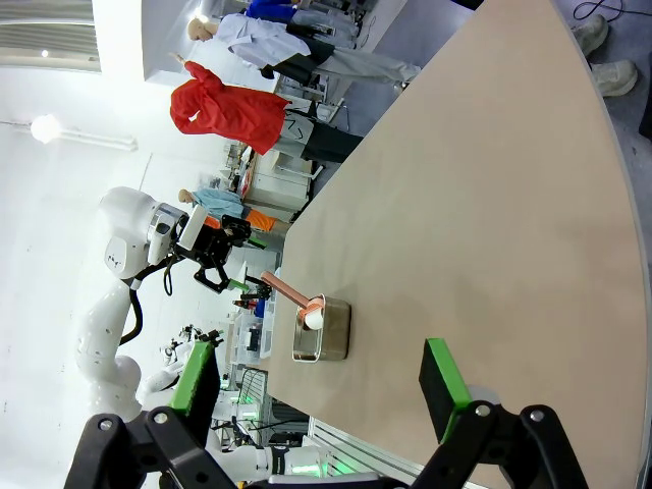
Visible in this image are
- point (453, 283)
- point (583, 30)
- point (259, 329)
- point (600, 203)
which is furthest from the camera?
point (259, 329)

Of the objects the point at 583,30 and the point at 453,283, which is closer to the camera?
the point at 453,283

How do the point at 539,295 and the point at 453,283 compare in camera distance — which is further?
the point at 453,283

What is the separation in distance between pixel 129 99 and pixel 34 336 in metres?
3.645

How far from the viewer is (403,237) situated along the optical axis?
543mm

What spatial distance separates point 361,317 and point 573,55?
50.7 cm

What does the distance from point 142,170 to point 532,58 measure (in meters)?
5.703

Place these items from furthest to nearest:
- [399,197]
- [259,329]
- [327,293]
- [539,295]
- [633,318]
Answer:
[259,329] > [327,293] > [399,197] > [539,295] > [633,318]

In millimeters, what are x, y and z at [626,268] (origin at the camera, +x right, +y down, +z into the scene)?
(218, 14, 207)

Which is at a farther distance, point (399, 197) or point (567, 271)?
point (399, 197)

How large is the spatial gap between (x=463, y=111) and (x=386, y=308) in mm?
305

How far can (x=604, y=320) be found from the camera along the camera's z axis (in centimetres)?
21.7

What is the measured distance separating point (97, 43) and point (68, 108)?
1.414 meters

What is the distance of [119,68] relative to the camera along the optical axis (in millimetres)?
3634

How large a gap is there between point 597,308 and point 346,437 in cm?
82.7

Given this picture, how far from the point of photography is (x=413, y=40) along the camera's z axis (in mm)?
2598

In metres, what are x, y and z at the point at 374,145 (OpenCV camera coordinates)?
(0.095, -0.211, 0.725)

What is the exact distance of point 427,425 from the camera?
1.281 feet

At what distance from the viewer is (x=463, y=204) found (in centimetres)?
42.2

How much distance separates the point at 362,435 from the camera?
52.5cm

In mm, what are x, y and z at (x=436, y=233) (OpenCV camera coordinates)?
(141, -20, 464)

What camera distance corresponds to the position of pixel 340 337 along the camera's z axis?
639 millimetres

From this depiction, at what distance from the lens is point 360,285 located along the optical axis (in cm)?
66.1
